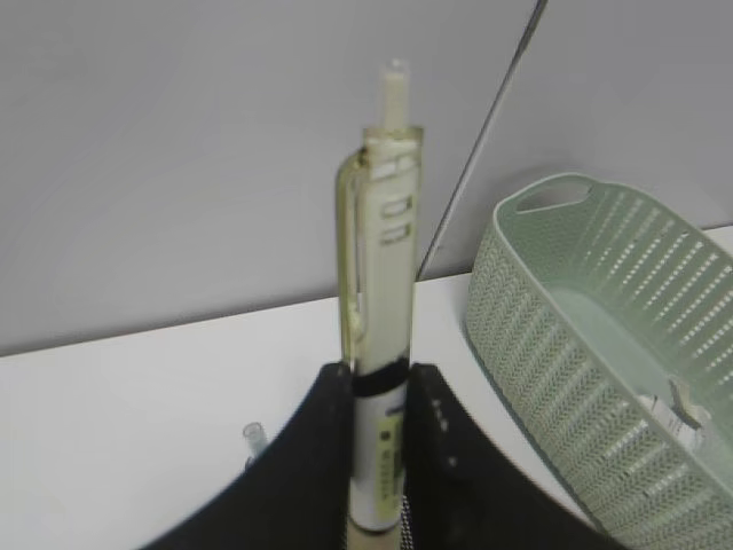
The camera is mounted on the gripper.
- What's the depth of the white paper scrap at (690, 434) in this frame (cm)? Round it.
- 32 cm.
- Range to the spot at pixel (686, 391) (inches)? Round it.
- 13 in.
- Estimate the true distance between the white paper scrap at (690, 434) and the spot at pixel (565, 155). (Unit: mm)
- 180 mm.
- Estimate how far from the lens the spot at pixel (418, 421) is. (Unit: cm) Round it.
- 10 cm.
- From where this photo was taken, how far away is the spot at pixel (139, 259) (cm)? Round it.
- 28 cm.
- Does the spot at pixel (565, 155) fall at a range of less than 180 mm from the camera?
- No.
